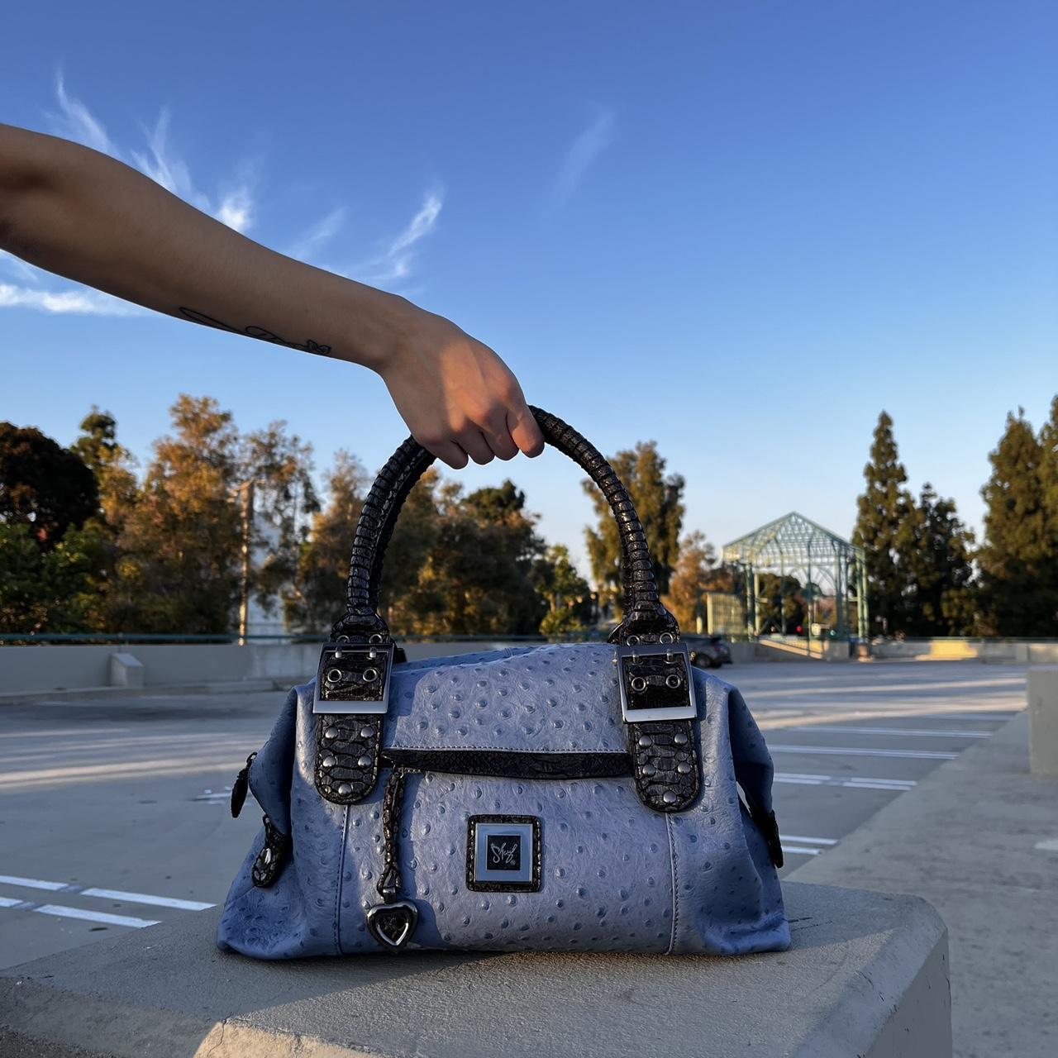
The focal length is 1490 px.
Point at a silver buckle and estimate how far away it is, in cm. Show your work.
Position in the image: (656, 683)
Opposite edges: (627, 646), (686, 720)
Span in the image = sqrt((686 - 627)^2 + (720 - 646)^2) = 95 px
Actual span ≈ 6.4 cm
Depth = focal length * actual span / span in the image = 1490 * 6.4 / 95 = 100.4 cm
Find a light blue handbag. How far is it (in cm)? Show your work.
Position in the image: (509, 785)
Opposite edges: (234, 789), (771, 777)
Span in the image = sqrt((771 - 234)^2 + (789 - 777)^2) = 537 px
Actual span ≈ 36.0 cm
Depth = focal length * actual span / span in the image = 1490 * 36.0 / 537 = 99.9 cm
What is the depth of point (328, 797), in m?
0.990
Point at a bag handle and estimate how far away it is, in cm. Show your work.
Position in the image: (414, 469)
Opposite edges: (354, 539), (645, 545)
Span in the image = sqrt((645 - 354)^2 + (545 - 539)^2) = 291 px
Actual span ≈ 20.9 cm
Depth = focal length * actual span / span in the image = 1490 * 20.9 / 291 = 107.0 cm
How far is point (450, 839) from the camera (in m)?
0.981
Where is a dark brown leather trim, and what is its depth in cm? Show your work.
Position in the image: (509, 762)
Opposite edges: (382, 758), (630, 766)
Span in the image = sqrt((630 - 382)^2 + (766 - 758)^2) = 248 px
Actual span ≈ 16.6 cm
Depth = focal length * actual span / span in the image = 1490 * 16.6 / 248 = 99.7 cm
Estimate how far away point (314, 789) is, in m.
0.997
